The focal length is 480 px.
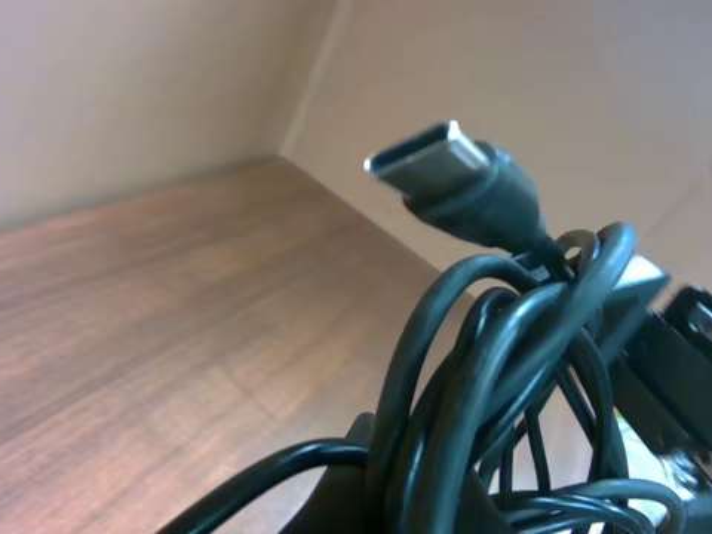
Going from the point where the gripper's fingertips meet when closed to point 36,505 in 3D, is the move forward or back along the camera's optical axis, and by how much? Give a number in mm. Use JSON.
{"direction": "forward", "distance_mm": 309}

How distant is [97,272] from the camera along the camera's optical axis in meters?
0.600

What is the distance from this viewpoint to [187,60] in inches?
26.46

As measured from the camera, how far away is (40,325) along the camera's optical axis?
0.521 metres

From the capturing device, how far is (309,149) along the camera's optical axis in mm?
987

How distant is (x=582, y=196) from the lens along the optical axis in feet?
2.459

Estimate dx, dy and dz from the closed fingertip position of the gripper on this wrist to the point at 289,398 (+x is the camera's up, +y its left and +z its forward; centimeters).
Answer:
(-12.0, 8.5, 47.8)

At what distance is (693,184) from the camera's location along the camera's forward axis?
0.662 meters

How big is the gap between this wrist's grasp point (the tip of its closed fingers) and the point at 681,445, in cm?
16.5

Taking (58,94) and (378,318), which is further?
(378,318)

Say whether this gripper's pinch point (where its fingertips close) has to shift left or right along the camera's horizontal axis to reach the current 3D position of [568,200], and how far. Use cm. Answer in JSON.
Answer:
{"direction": "right", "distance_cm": 34.2}

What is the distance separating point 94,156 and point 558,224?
0.693m

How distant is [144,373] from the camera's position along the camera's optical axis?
525mm

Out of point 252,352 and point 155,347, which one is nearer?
point 155,347

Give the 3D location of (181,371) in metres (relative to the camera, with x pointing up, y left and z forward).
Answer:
(-0.114, 0.188, 0.544)

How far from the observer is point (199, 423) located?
507mm

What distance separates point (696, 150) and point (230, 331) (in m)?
0.694

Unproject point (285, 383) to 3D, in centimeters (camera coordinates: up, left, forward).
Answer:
(-13.9, 8.3, 58.5)

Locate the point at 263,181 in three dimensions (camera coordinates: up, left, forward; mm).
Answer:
(157, 168, 904)

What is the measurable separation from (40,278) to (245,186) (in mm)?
374

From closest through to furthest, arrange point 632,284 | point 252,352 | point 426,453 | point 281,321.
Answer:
point 426,453
point 632,284
point 252,352
point 281,321

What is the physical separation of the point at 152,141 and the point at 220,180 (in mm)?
151

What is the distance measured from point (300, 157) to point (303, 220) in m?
0.198

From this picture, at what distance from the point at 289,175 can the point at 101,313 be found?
0.486 m

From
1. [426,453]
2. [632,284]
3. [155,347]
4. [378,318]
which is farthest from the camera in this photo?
[378,318]

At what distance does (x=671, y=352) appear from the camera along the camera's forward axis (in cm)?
19.9

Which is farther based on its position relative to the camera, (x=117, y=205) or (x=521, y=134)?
(x=521, y=134)
